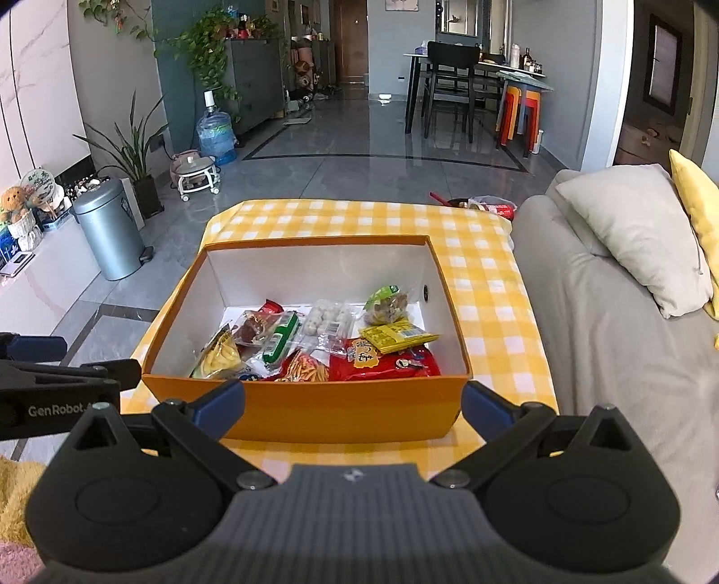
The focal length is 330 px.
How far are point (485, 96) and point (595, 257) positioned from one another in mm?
2797

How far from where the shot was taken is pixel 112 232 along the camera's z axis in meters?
1.09

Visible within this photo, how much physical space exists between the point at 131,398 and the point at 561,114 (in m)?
2.86

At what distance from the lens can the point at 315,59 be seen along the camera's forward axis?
13.495 ft

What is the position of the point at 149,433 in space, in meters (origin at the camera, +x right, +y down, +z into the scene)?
(-0.055, 0.035, 0.074)

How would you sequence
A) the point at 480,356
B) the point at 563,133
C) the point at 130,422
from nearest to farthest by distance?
1. the point at 130,422
2. the point at 480,356
3. the point at 563,133

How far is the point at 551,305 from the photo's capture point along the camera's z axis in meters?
0.63

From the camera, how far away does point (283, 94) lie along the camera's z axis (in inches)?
124.27

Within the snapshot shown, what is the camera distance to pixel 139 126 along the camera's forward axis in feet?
4.47

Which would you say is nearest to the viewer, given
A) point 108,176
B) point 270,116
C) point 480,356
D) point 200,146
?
point 480,356

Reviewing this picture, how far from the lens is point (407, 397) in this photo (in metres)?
0.27

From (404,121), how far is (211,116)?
1894 millimetres

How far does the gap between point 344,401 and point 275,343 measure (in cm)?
14.8

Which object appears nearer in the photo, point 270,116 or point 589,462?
point 589,462

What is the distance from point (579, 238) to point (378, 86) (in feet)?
14.13

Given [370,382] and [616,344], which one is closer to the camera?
[370,382]

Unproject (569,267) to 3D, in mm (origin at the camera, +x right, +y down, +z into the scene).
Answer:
(453, -76, 608)

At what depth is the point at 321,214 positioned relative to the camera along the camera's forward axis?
68.3 cm

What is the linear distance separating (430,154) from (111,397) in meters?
2.42

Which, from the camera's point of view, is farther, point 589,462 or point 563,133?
point 563,133

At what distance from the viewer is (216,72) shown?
1954mm

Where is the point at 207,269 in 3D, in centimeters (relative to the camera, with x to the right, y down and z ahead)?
(-19.4, -4.5, 41.4)

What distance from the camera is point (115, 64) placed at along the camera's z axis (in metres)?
1.19
